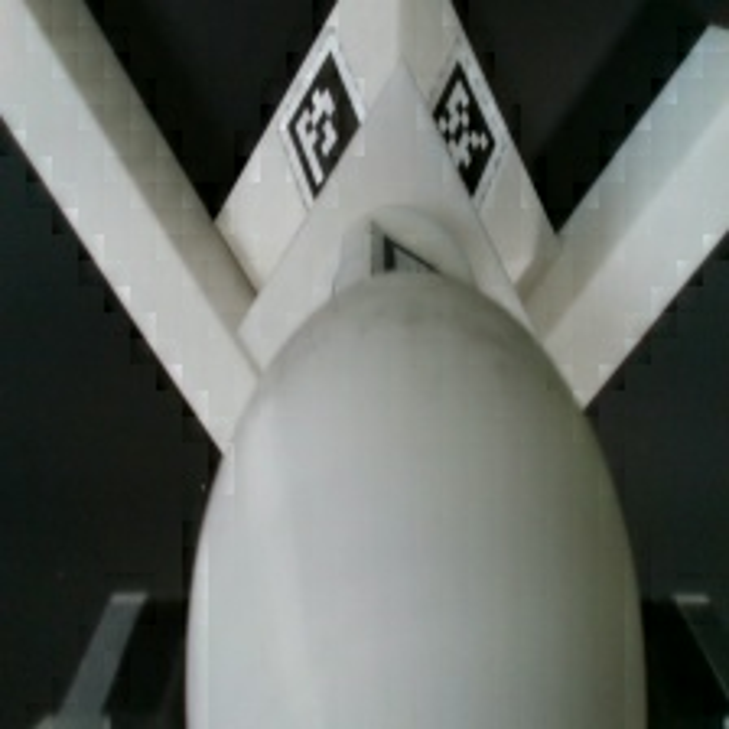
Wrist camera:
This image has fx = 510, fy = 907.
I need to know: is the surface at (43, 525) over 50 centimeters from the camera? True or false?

false

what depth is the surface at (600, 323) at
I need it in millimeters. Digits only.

163

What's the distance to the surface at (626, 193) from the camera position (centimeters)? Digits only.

16.6

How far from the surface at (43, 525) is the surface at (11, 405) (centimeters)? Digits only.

3.2

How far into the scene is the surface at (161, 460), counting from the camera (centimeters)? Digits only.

20.8

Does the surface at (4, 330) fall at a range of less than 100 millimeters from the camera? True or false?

false

